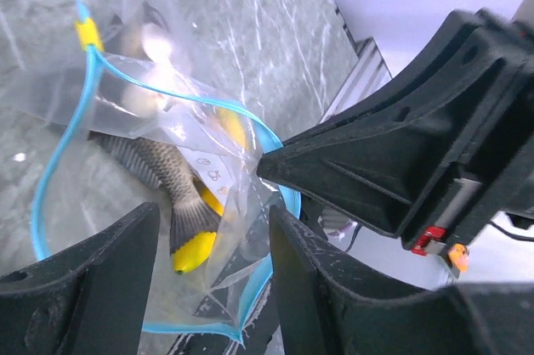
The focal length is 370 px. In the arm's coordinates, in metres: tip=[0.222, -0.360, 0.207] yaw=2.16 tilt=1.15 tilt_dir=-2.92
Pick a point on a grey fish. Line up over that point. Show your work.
Grey fish: at (152, 160)
Spot straight below the gripper: (66, 210)
Error right in the picture: about 0.059 m
Error up in the picture: about 0.045 m
Picture right, in the arm's axes = (cos(yaw), sin(yaw)) = (cos(2.16), sin(2.16)) = (-0.556, 0.831)
Picture up, in the arm's axes = (-sin(yaw), cos(yaw)) = (-0.831, -0.556)
Move = error right * picture right + error up * picture up = 0.059 * (-0.556, 0.831) + 0.045 * (-0.831, -0.556) = (-0.070, 0.024) m
Goal = tip + move = (0.222, -0.360) + (-0.070, 0.024) = (0.152, -0.336) m
Length of the move = sqrt((-0.070)^2 + 0.024^2) = 0.074 m
Lined up to begin with (within 0.02 m)? 0.074 >= 0.02, so no
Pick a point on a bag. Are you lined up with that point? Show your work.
Bag: at (179, 132)
Spot straight below the gripper: (66, 210)
Error right in the picture: about 0.011 m
Error up in the picture: about 0.042 m
Picture right, in the arm's axes = (cos(yaw), sin(yaw)) = (cos(2.16), sin(2.16)) = (-0.556, 0.831)
Picture up, in the arm's axes = (-sin(yaw), cos(yaw)) = (-0.831, -0.556)
Move = error right * picture right + error up * picture up = 0.011 * (-0.556, 0.831) + 0.042 * (-0.831, -0.556) = (-0.041, -0.014) m
Goal = tip + move = (0.222, -0.360) + (-0.041, -0.014) = (0.181, -0.374) m
Length of the move = sqrt((-0.041)^2 + (-0.014)^2) = 0.043 m
Lined up (within 0.02 m)? 0.043 >= 0.02, so no
